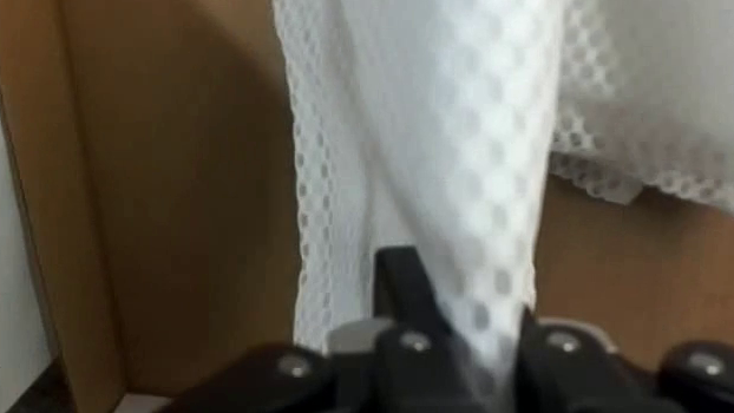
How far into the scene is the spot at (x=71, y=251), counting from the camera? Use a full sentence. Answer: Looking through the camera, the spot at (x=71, y=251) is about 0.357 meters away.
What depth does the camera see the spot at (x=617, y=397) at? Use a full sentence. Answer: The camera's distance to the spot at (x=617, y=397) comes out to 0.112 meters.
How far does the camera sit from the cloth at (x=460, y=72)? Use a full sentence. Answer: The cloth at (x=460, y=72) sits 0.141 meters from the camera.
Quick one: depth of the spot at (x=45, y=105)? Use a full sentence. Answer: The spot at (x=45, y=105) appears at a camera distance of 0.338 meters.
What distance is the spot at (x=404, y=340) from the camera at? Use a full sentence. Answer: The estimated depth of the spot at (x=404, y=340) from the camera is 0.129 meters.
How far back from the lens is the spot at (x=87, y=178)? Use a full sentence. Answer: The spot at (x=87, y=178) appears at a camera distance of 0.363 meters.
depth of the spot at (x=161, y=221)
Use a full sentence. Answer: The distance from the camera to the spot at (x=161, y=221) is 0.362 meters.
